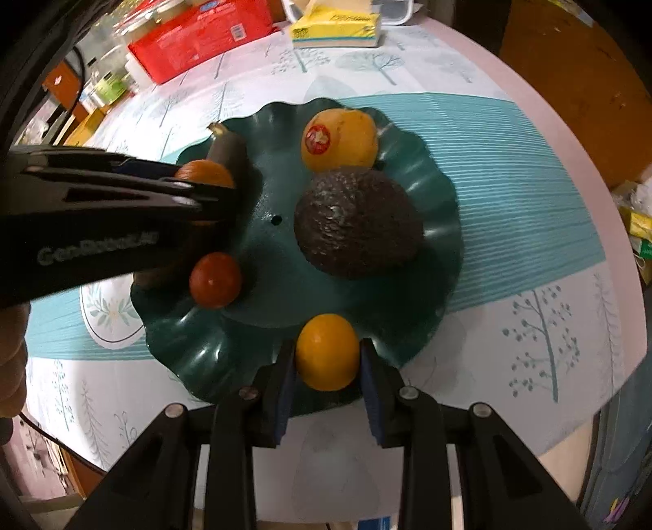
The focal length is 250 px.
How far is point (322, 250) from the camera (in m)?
0.109
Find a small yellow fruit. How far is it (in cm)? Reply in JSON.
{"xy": [338, 137], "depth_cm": 12.4}
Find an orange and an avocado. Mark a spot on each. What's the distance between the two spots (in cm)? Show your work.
Orange: pixel (327, 354), depth: about 10.4 cm
Avocado: pixel (358, 225), depth: about 10.2 cm
Offset in the image plane: about 5.6 cm
Depth offset = 10.4 - 10.2 = 0.2 cm
Distance = sqrt(offset in the image plane^2 + depth offset^2) = sqrt(5.6^2 + 0.2^2) = 5.6 cm
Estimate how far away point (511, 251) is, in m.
0.145
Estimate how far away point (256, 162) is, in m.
0.182
